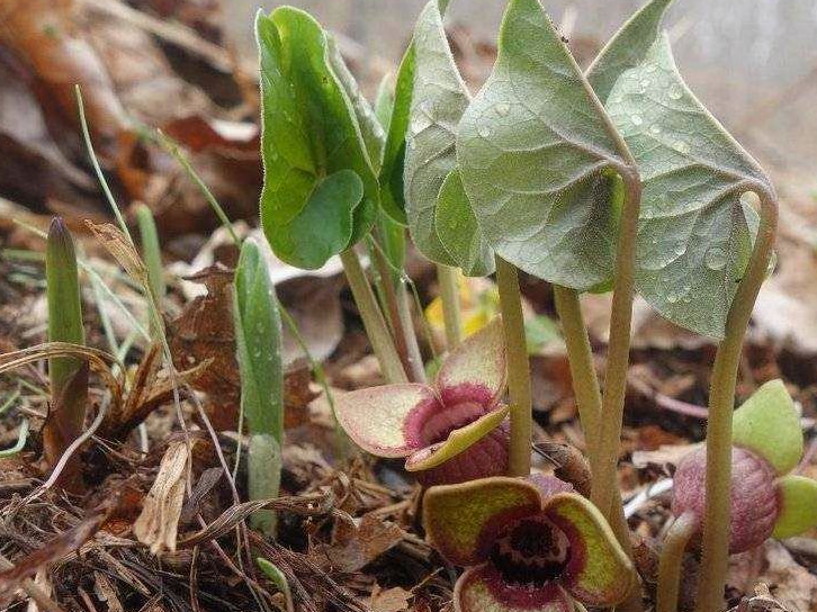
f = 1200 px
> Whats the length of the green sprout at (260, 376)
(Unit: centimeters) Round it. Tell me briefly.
Roughly 4 centimeters at its longest.
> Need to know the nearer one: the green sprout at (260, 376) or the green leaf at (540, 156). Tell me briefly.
The nearer one is the green leaf.
